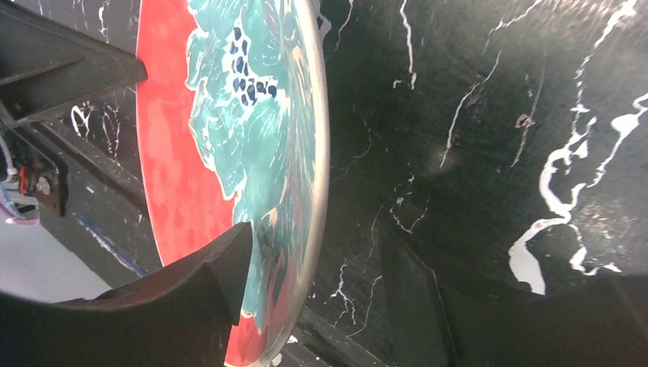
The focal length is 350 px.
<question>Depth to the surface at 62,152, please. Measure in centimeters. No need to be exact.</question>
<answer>35 cm</answer>
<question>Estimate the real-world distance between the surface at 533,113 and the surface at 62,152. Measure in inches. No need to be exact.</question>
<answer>16 in</answer>
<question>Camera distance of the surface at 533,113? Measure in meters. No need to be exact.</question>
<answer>0.14 m</answer>
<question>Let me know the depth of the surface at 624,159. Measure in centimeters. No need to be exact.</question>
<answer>13 cm</answer>
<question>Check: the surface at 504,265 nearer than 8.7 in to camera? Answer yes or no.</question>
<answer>yes</answer>
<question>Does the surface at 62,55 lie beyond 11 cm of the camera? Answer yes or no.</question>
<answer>yes</answer>
